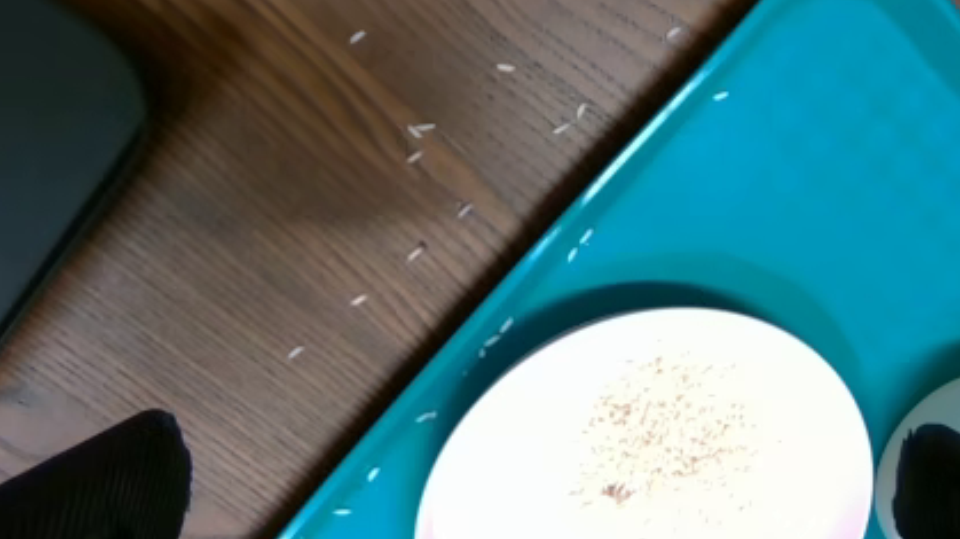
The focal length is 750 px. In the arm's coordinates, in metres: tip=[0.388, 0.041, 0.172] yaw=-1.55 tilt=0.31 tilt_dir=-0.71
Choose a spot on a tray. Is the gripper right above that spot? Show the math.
Tray: pixel (851, 196)
Where the gripper would land: (436, 175)
Error right in the image ~ 0.163 m
Error up in the image ~ -0.013 m
Image right, in the arm's axes = (cos(yaw), sin(yaw)) = (cos(-1.55), sin(-1.55)) = (0.021, -1.000)
Image up, in the arm's axes = (-sin(yaw), cos(yaw)) = (1.000, 0.021)
Move = error right * image right + error up * image up = 0.163 * (0.021, -1.000) + (-0.013) * (1.000, 0.021) = (-0.010, -0.163) m
Target = tip + move = (0.388, 0.041) + (-0.010, -0.163) = (0.378, -0.122) m
Distance to move = sqrt((-0.010)**2 + (-0.163)**2) = 0.163 m
Lined up (within 0.02 m)? 0.163 >= 0.02, so no
